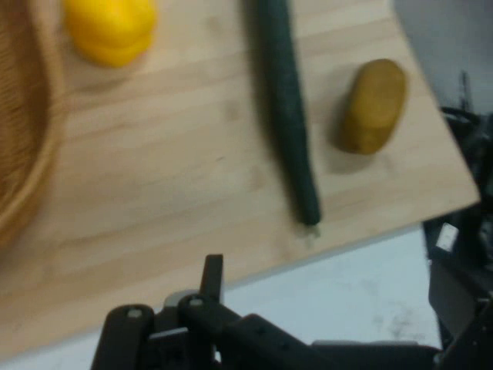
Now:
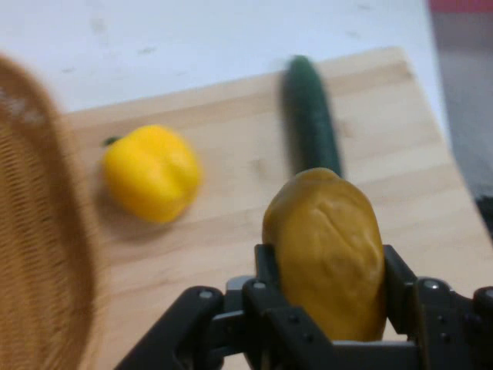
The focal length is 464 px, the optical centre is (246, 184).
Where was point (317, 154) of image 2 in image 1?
[262, 0]
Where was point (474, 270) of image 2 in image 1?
[411, 106]
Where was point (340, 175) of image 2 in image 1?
[284, 19]
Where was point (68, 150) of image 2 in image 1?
out of view
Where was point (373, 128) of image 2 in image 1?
out of view
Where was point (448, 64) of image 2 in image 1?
out of view
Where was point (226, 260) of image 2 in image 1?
[181, 105]
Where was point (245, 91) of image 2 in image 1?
out of view
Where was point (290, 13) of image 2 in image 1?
out of view
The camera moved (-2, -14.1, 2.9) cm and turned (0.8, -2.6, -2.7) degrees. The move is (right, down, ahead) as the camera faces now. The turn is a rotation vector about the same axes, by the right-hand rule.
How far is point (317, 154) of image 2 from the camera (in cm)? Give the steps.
Match in image 1: (262, 0)
Lens distortion: small
Without the rotation = (262, 0) rotated by (-0.8, 2.6, 2.7) degrees = (291, 8)
Shift in y = 8 − 154 = -146 px
Pixels from centre = 8 − 184 = -176 px
Depth = (focal length × move down − pixels from centre × move ahead) ÷ shift = (464 × (-14.1) − (-176) × 2.9) ÷ (-146) = (-6542.4 − (-510.4)) ÷ (-146) = -6032 ÷ (-146) = 41.3 cm
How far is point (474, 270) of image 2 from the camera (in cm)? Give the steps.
Match in image 1: (411, 106)
Lens distortion: small
Without the rotation = (411, 106) rotated by (-0.8, 2.6, 2.7) degrees = (438, 120)
Shift in y = 120 − 270 = -150 px
Pixels from centre = 120 − 184 = -64 px
Depth = (focal length × move down − pixels from centre × move ahead) ÷ shift = (464 × (-14.1) − (-64) × 2.9) ÷ (-150) = (-6542.4 − (-185.6)) ÷ (-150) = -6356.8 ÷ (-150) = 42.4 cm
